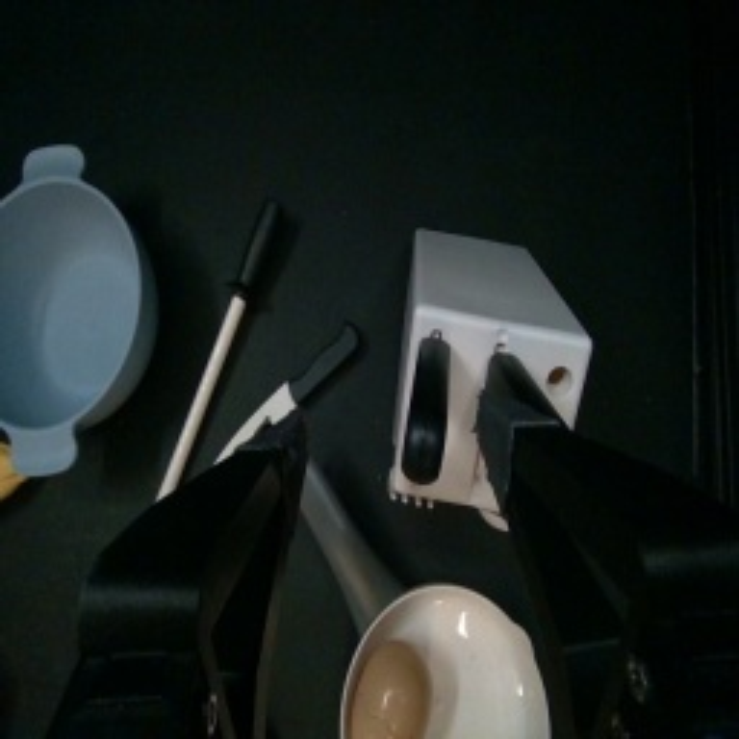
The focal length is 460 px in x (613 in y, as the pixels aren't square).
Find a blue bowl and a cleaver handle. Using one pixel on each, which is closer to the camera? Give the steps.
Blue bowl: at (64, 290), depth ~ 32.6 cm
Cleaver handle: at (428, 408), depth ~ 14.0 cm
Comparison: 14.0 < 32.6
Closer: cleaver handle
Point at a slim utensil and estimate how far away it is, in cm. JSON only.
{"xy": [217, 350], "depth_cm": 31.0}
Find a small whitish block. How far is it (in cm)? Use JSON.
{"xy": [506, 342], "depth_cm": 17.6}
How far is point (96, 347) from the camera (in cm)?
32.0
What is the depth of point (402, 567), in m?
0.295
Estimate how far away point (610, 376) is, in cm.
30.1
